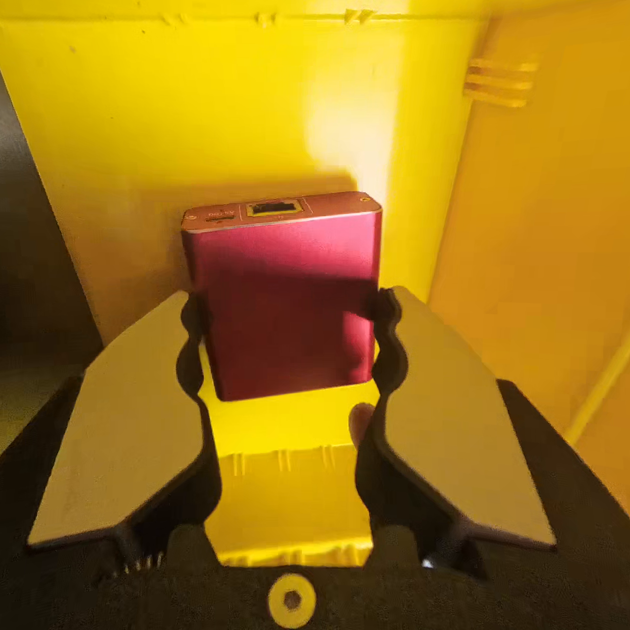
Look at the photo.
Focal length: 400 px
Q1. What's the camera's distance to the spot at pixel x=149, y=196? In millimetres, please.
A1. 123 millimetres

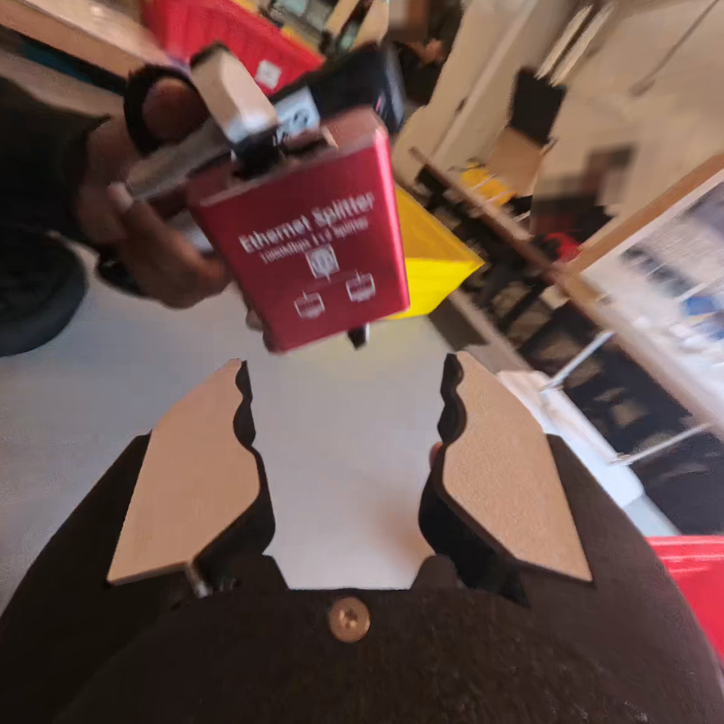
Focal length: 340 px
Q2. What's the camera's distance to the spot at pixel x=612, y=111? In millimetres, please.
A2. 4003 millimetres

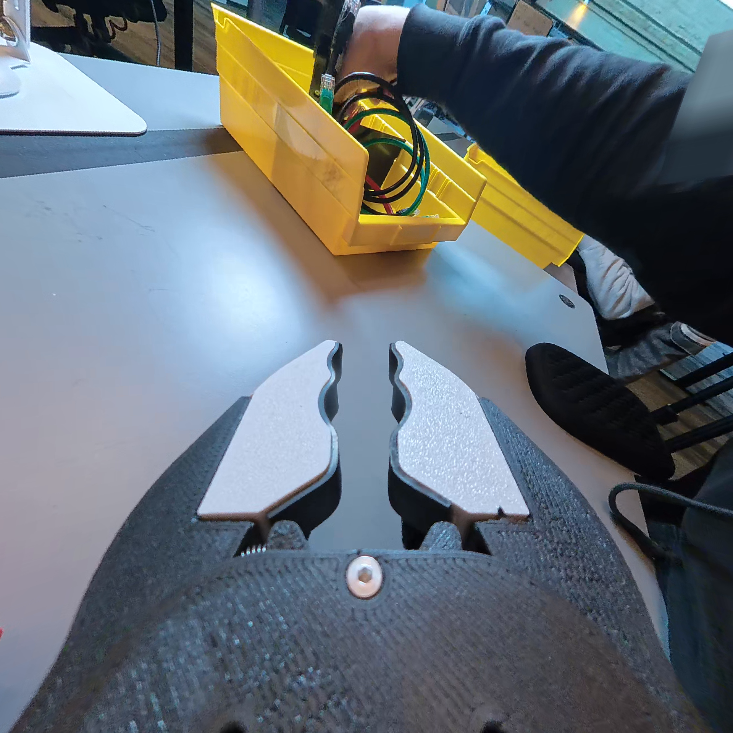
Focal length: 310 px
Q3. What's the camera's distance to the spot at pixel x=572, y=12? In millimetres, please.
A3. 4370 millimetres

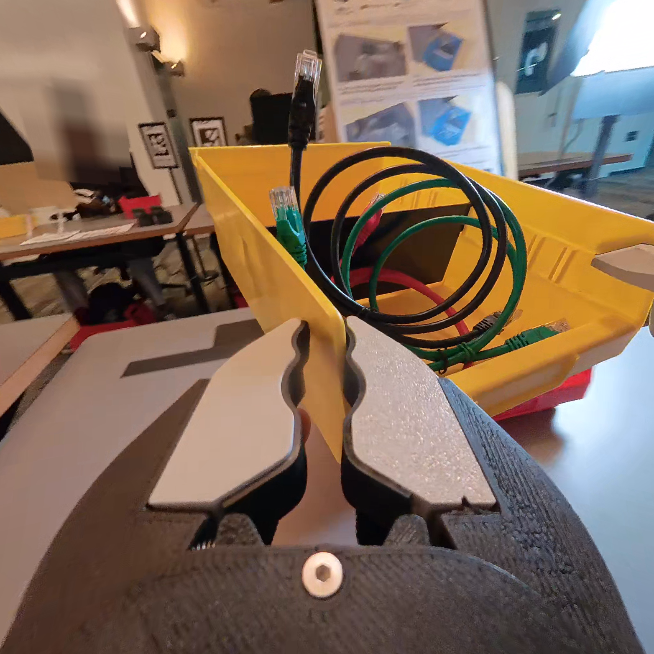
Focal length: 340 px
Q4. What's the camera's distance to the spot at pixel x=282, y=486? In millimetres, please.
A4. 69 millimetres

